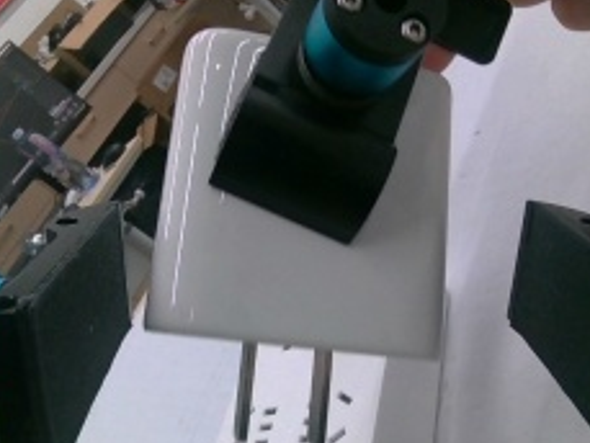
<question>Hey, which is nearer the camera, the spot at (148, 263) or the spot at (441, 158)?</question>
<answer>The spot at (441, 158) is closest.</answer>
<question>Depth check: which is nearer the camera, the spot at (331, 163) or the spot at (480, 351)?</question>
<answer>It's the spot at (331, 163).</answer>
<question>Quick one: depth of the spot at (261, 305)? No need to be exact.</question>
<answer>Around 8 cm.</answer>
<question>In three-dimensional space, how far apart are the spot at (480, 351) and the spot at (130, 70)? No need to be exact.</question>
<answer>Around 245 cm, point to point.</answer>
